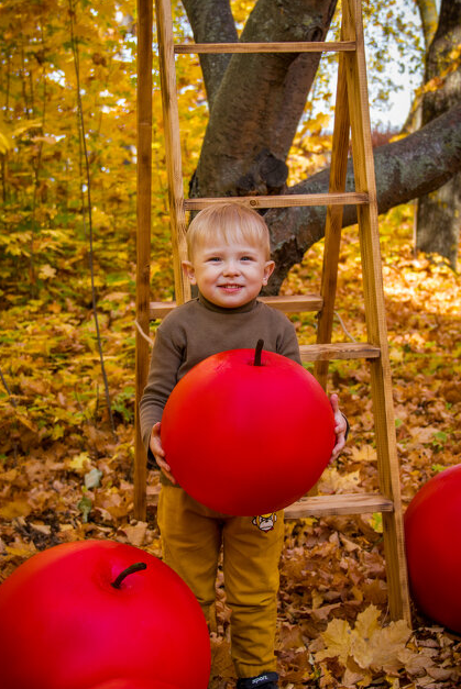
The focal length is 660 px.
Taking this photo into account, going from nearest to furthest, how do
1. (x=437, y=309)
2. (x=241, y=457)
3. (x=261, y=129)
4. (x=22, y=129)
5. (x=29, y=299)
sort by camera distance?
1. (x=241, y=457)
2. (x=261, y=129)
3. (x=22, y=129)
4. (x=29, y=299)
5. (x=437, y=309)

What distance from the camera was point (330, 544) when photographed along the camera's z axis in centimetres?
320

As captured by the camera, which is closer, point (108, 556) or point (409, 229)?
point (108, 556)

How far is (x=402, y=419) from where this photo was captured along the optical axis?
461 centimetres

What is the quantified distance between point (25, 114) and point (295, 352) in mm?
4402

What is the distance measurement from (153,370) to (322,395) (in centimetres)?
64

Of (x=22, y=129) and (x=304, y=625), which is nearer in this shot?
(x=304, y=625)

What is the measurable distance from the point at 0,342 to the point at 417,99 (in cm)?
868

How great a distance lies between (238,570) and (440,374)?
361 centimetres

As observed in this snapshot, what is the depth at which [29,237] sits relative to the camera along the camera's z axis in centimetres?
561

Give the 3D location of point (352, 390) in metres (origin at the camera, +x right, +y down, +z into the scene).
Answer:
(0.93, 0.35, 5.03)

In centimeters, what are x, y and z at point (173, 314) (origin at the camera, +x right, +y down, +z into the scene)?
(-19, -10, 223)

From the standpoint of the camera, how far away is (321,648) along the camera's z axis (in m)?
2.45

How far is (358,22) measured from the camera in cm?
267

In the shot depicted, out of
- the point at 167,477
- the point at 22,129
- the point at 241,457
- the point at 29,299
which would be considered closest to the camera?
the point at 241,457

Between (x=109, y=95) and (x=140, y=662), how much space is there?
205 inches

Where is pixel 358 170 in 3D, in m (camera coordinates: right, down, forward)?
(0.52, -0.70, 2.69)

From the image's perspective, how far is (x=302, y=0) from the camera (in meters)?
3.72

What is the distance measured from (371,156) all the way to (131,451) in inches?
89.4

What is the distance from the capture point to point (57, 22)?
509 cm

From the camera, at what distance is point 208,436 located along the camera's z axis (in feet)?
5.58

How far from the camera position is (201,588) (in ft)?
7.73

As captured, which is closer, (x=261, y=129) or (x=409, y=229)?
(x=261, y=129)
